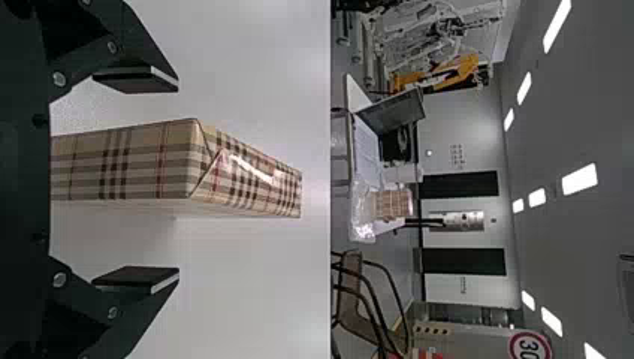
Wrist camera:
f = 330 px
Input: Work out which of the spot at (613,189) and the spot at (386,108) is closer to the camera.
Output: spot at (386,108)
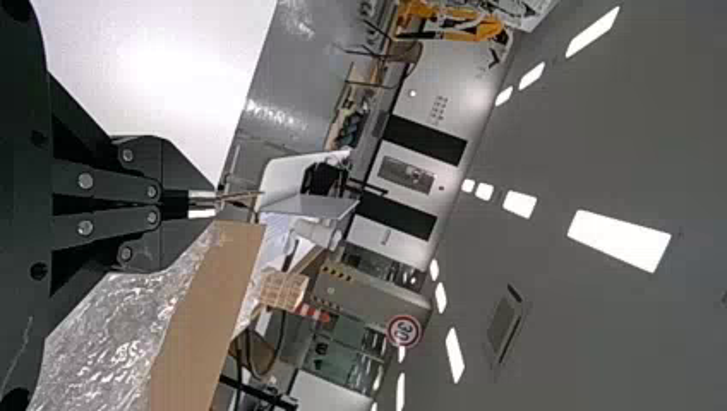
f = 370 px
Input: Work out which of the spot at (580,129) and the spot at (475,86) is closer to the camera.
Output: spot at (580,129)
